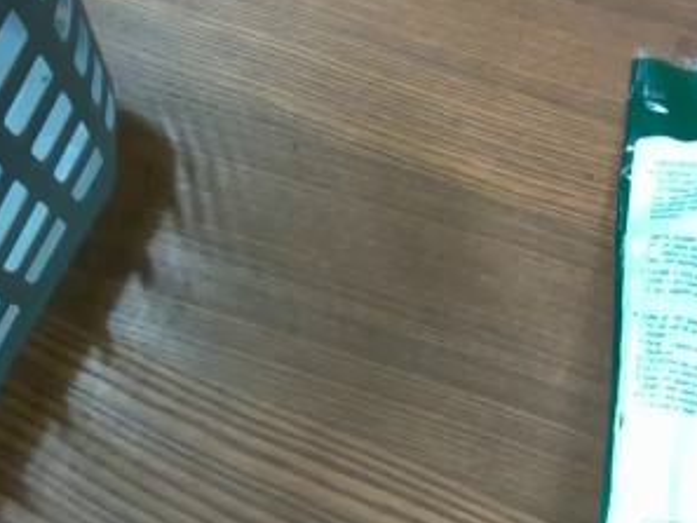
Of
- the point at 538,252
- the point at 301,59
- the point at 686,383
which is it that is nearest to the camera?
the point at 686,383

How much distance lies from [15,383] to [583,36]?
29.7 cm

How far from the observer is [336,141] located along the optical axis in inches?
13.67

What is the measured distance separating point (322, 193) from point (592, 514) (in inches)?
6.86

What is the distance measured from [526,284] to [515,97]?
8.6 cm

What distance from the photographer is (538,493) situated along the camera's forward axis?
1.005 ft

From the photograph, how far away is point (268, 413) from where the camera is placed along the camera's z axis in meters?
0.316

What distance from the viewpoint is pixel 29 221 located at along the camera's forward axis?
10.09 inches

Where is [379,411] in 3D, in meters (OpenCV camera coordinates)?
(0.012, 0.063, 0.316)

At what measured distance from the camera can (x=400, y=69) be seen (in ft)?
1.169

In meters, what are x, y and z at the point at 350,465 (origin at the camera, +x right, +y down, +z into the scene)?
(0.001, 0.084, 0.310)

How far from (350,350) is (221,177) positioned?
98mm

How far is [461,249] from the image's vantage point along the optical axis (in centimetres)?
33.3

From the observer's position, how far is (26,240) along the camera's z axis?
0.855 feet

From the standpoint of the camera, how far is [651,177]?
1.080 feet

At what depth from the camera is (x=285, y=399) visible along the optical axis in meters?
0.317

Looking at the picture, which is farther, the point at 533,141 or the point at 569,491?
the point at 533,141

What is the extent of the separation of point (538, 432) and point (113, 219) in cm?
20.5

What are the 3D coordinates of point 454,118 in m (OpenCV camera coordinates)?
(0.046, -0.063, 0.349)

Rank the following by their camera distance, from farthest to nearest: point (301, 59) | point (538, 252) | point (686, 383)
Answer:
point (301, 59), point (538, 252), point (686, 383)

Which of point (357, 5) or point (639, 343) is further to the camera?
point (357, 5)

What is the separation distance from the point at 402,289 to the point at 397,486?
8.2 cm
